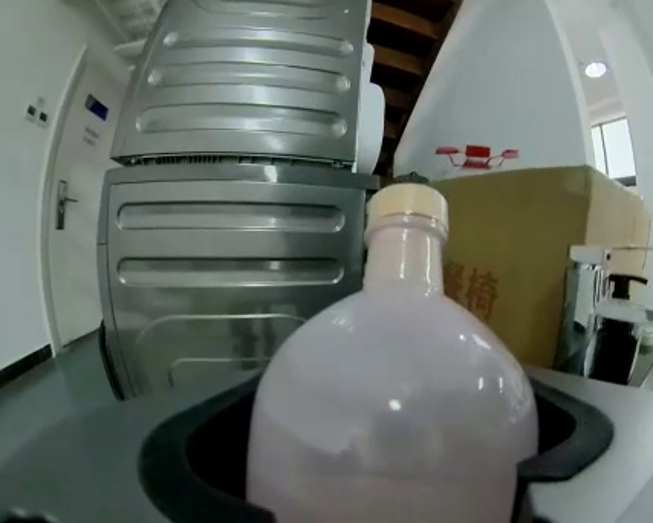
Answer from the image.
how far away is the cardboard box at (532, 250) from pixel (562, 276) about 0.060 meters
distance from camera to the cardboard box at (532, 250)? about 0.253 meters
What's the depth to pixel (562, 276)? about 0.208 meters
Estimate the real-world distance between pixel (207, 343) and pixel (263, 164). about 0.322 meters
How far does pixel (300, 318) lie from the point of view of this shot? about 0.412 meters
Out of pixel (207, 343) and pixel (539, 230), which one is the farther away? pixel (207, 343)
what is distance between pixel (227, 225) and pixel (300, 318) about 0.200 meters
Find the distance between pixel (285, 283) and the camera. about 0.404 meters
